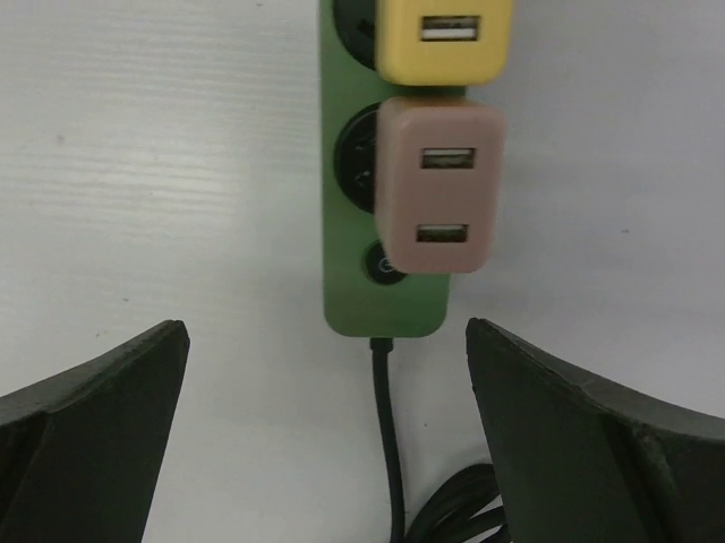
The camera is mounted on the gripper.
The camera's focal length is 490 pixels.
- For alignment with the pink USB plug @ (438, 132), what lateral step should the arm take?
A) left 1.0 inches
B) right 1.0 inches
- B
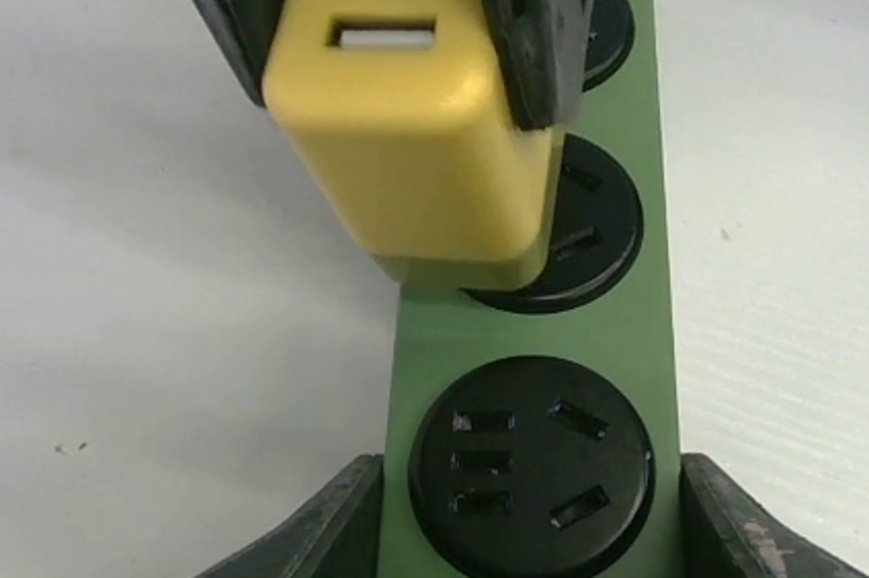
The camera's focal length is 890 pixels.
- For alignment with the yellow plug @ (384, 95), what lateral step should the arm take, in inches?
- Left 0.6 inches
